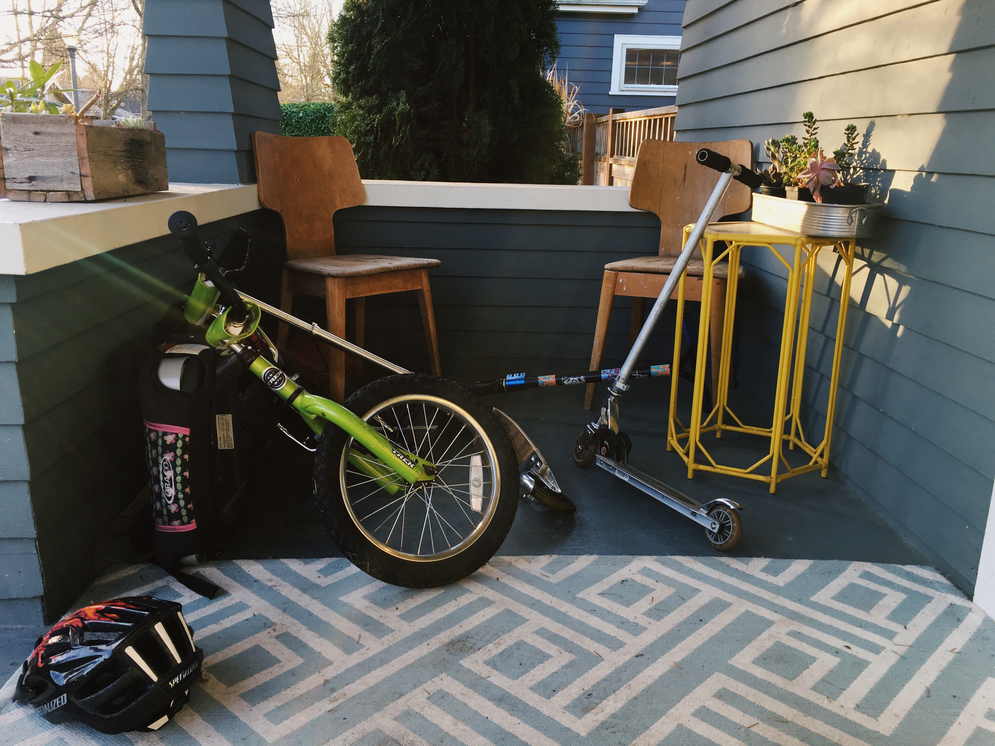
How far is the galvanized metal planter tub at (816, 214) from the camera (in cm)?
181.9
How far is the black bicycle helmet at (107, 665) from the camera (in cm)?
115.4
